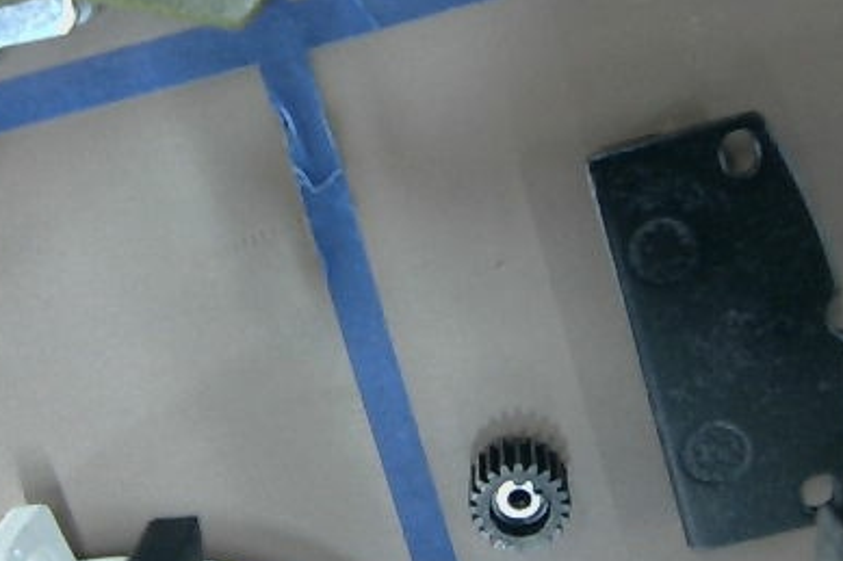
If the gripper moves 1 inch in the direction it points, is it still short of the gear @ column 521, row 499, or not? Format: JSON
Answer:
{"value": true}
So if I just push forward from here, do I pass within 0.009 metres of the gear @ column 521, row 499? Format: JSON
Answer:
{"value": false}
